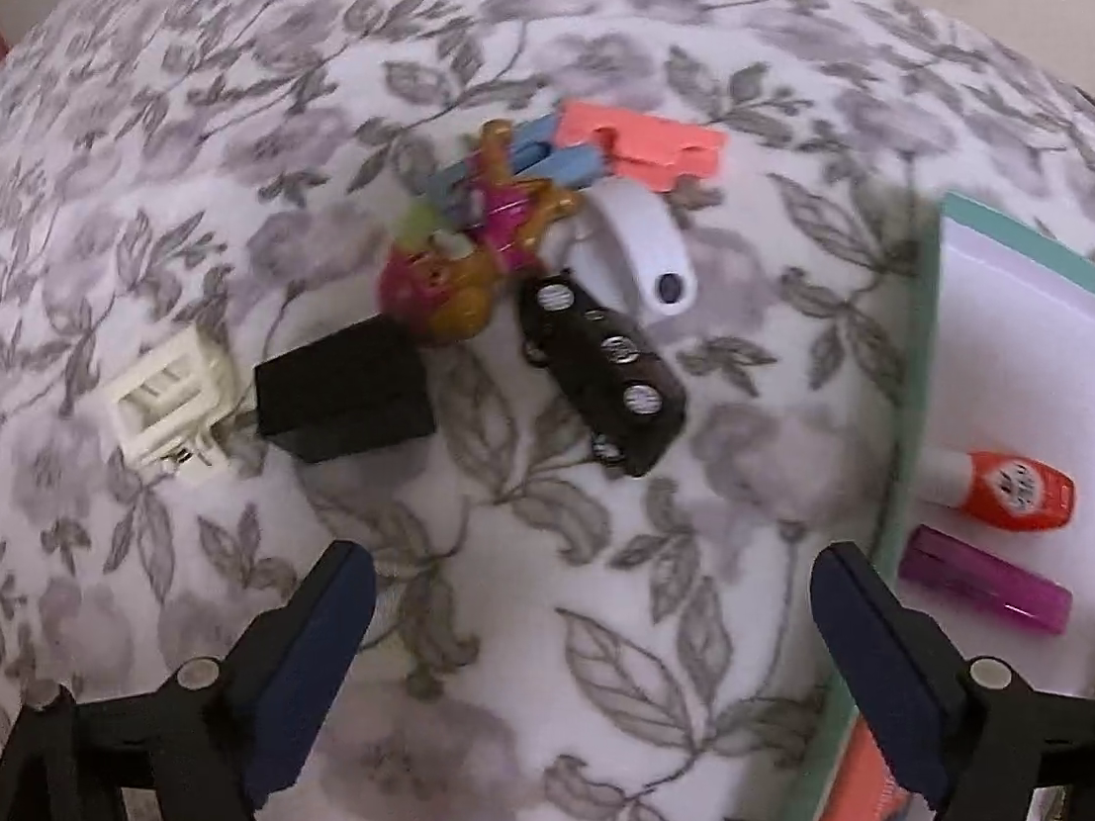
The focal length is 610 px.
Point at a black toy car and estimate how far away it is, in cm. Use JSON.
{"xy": [600, 373], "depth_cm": 18.3}
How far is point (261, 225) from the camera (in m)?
0.242
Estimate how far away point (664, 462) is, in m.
0.201
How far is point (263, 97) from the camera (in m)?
0.279
